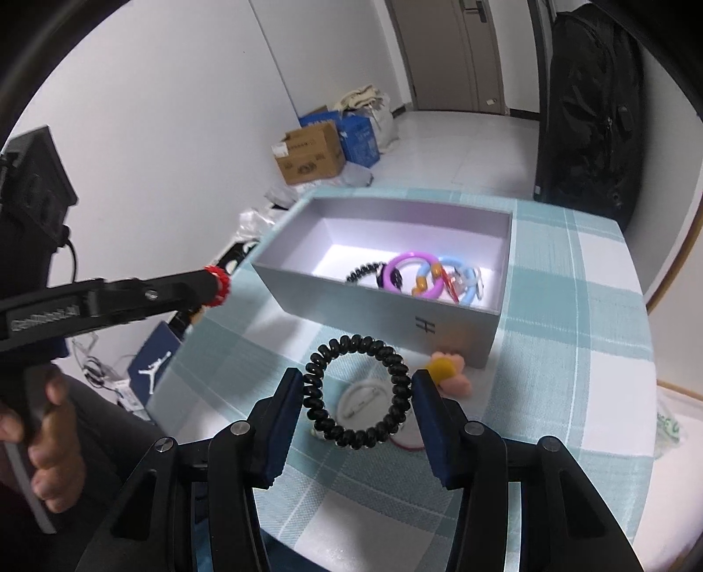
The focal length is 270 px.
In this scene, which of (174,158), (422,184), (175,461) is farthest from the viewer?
(422,184)

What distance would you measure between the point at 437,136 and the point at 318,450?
187.1 cm

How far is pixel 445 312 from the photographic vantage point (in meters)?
0.139

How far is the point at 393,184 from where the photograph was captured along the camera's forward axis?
1.176 metres

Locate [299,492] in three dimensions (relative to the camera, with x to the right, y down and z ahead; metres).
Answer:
(-0.038, 0.121, 0.143)

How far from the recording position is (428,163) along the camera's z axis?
124.8cm

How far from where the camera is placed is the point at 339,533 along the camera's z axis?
0.394 feet

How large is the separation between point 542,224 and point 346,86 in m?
1.734

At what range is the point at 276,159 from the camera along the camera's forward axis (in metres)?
1.040

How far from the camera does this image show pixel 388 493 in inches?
5.20

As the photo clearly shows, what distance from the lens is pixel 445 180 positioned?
43.63 inches

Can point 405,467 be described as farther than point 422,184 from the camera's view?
No

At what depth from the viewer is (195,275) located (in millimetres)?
121

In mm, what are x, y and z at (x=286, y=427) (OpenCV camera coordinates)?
(-25, 43, 86)

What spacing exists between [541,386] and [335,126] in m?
1.288

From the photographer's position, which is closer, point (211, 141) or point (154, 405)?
point (154, 405)

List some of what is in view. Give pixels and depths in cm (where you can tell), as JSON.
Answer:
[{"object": "black coil hair tie", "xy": [358, 392]}, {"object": "grey box", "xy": [374, 308], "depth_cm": 16.9}]

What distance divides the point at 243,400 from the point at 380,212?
0.197 m
